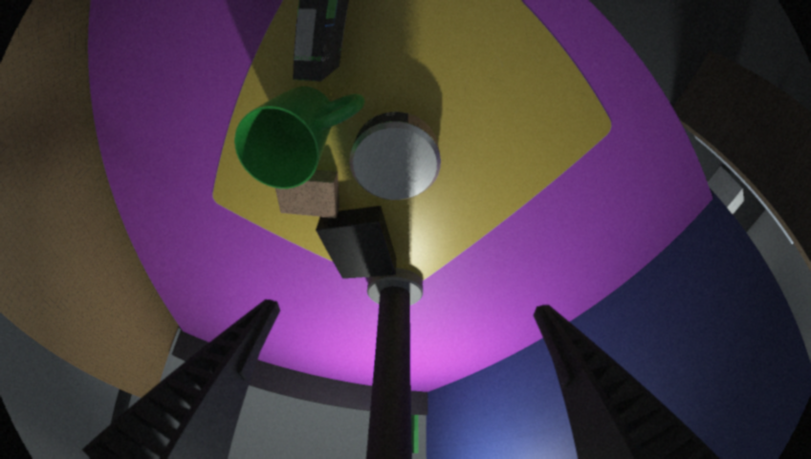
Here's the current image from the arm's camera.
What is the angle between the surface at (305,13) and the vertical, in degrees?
approximately 90 degrees
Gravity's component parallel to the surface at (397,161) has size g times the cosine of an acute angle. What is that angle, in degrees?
approximately 90 degrees
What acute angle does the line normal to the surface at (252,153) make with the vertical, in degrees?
approximately 86 degrees
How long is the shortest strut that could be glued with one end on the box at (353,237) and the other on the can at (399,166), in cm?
approximately 3.4 centimeters
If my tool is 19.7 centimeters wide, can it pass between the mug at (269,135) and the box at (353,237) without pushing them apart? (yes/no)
no
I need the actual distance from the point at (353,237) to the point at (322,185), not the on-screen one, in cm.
approximately 7.4 centimeters
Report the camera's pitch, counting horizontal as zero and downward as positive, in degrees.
approximately 46 degrees
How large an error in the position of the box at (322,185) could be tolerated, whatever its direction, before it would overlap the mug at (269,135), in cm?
approximately 3.3 centimeters
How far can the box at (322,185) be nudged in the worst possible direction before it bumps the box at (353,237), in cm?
approximately 0.6 centimeters
